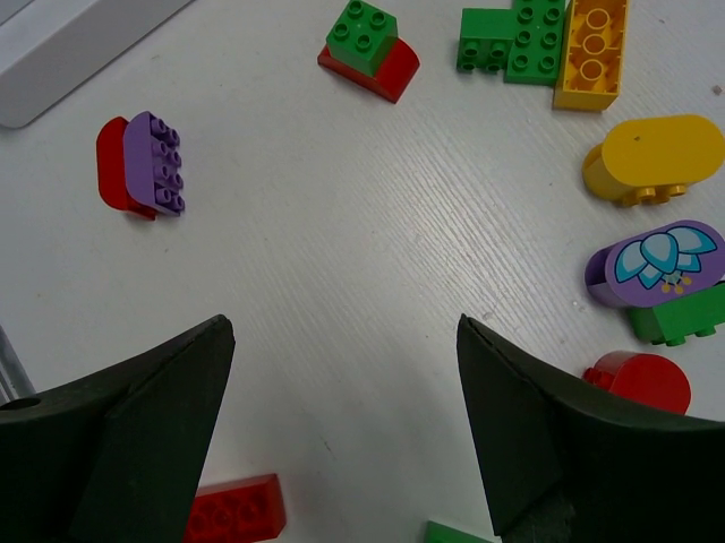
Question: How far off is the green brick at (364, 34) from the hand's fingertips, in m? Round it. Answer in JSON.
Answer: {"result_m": 0.19}

